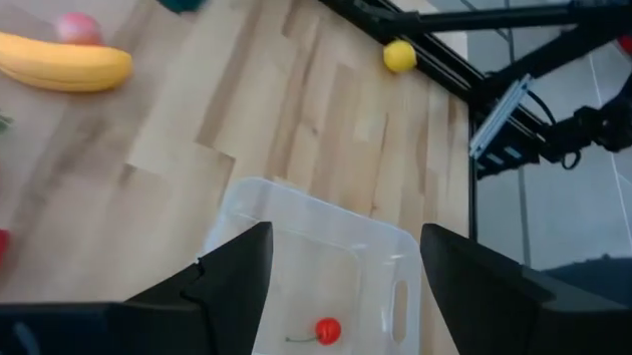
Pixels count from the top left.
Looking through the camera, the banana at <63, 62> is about 24.8 cm away.
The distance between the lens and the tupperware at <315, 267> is 34.1 cm.
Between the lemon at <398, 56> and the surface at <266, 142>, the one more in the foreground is the surface at <266, 142>.
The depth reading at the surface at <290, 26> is 42.0 cm.
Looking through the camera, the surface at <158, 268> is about 26.8 cm away.
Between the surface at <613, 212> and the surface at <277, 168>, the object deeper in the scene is the surface at <613, 212>.
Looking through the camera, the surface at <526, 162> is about 67.5 cm away.
